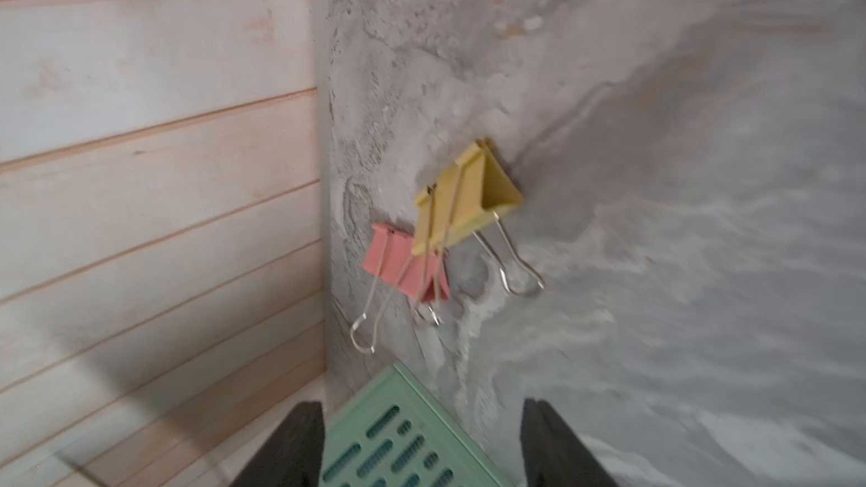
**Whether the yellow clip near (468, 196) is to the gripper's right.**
Yes.

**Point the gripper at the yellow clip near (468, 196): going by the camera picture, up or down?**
Up.

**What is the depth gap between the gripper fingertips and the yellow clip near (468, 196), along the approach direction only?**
~0.057 m.

